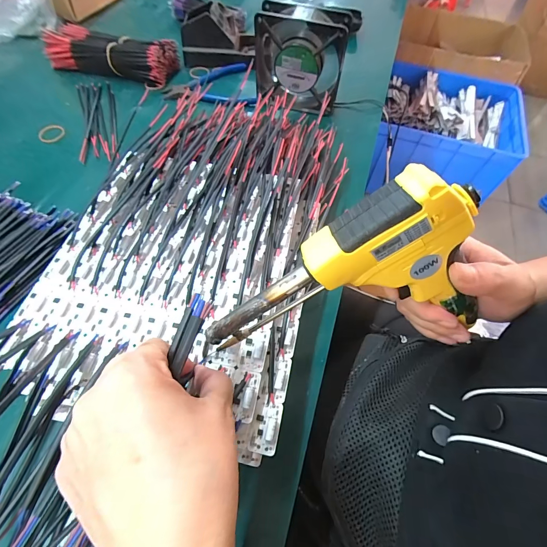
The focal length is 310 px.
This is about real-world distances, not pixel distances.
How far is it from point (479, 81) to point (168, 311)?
6.052 feet

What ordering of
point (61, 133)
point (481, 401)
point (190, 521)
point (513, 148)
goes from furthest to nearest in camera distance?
1. point (513, 148)
2. point (61, 133)
3. point (481, 401)
4. point (190, 521)

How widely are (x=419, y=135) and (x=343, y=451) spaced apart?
4.087 feet

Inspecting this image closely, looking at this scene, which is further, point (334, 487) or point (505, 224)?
point (505, 224)

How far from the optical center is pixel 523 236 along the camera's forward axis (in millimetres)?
1492

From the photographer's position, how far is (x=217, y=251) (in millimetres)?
277

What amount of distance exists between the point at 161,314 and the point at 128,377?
0.109m

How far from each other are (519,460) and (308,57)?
467 mm

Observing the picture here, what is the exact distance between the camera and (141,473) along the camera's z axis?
4.80 inches

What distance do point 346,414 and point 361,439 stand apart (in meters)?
0.023

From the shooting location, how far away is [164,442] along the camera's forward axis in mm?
128

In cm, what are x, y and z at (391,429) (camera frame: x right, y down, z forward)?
(10.1, 13.3, 26.4)

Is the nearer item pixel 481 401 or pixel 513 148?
pixel 481 401

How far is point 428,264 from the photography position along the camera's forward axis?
0.181 m

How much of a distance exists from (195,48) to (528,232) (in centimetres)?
168.5

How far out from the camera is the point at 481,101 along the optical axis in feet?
4.820

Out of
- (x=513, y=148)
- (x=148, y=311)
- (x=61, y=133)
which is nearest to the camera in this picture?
(x=148, y=311)

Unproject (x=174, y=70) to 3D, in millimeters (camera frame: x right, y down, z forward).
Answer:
(-171, -351, 534)

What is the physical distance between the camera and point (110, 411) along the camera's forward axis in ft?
0.432

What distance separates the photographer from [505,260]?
8.08 inches

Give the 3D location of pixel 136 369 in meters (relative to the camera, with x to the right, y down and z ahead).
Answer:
(-0.063, 0.044, 0.142)

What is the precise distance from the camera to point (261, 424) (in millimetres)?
220

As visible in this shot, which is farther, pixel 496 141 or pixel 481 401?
pixel 496 141
